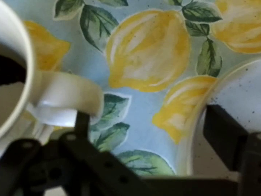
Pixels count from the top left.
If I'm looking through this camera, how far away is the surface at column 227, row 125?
14.3 centimeters
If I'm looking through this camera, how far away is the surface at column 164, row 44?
23.7 centimeters
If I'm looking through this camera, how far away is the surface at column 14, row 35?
12.6 centimeters
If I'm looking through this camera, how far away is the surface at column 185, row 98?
22.9 centimeters
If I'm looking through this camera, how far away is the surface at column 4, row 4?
11.0 centimeters
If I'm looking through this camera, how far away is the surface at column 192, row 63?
23.8 centimeters
